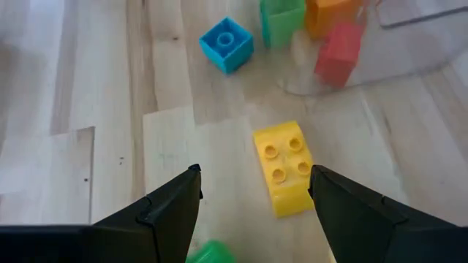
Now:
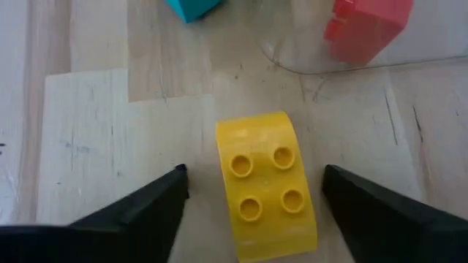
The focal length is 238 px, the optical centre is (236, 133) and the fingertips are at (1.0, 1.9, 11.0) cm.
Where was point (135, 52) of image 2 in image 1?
[196, 95]
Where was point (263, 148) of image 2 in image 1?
[283, 140]
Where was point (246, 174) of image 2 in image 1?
[274, 156]
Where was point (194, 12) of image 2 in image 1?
[232, 66]
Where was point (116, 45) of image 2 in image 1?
[184, 92]
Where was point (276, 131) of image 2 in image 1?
[290, 131]
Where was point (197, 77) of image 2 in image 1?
[236, 106]
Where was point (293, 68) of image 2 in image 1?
[298, 92]
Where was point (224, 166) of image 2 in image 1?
[260, 153]
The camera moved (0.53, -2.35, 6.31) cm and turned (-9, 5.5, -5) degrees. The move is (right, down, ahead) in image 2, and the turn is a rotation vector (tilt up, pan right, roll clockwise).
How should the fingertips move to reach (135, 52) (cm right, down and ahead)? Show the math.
Match in image 1: (196, 95)
Lens distortion: small
Without the rotation = (196, 95) rotated by (9, -5.5, 5) degrees = (175, 49)
Parallax in x = 175 − 135 = 40 px
Pixels from centre = 175 − 236 = -61 px
Depth = (focal length × move right − pixels from centre × move ahead) / parallax = (238 × 0.53 − (-61) × 6.31) / 40 = (126.14 − (-384.91)) / 40 = 511.05 / 40 = 12.8 cm
Right of the camera = (x − centre x) × depth / focal length = (135 − 236) × 12.8 / 238 = -5.4 cm
Down from the camera = (y − centre y) × depth / focal length = (52 − 133) × 12.8 / 238 = -4.4 cm
Offset = (right, down, depth) − fingertips = (-5.4, -4.4, 12.8) − (1.0, 1.9, 11.0) = (-6.4, -6.3, 1.8) cm
Between the fingers? no
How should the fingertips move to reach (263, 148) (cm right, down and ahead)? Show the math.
Match in image 1: (283, 140)
Lens distortion: small
Without the rotation = (283, 140) rotated by (9, -5.5, 5) degrees = (261, 106)
Parallax in y = 106 − 148 = -42 px
Pixels from centre = 106 − 133 = -27 px
Depth = (focal length × move down − pixels from centre × move ahead) / parallax = (238 × (-2.35) − (-27) × 6.31) / (-42) = (-559.3 − (-170.37)) / (-42) = -388.93 / (-42) = 9.3 cm
Right of the camera = (x − centre x) × depth / focal length = (263 − 236) × 9.3 / 238 = 1.1 cm
Down from the camera = (y − centre y) × depth / focal length = (148 − 133) × 9.3 / 238 = 0.6 cm
Offset = (right, down, depth) − fingertips = (1.1, 0.6, 9.3) − (1.0, 1.9, 11.0) = (0.1, -1.3, -1.7) cm
Between the fingers? no
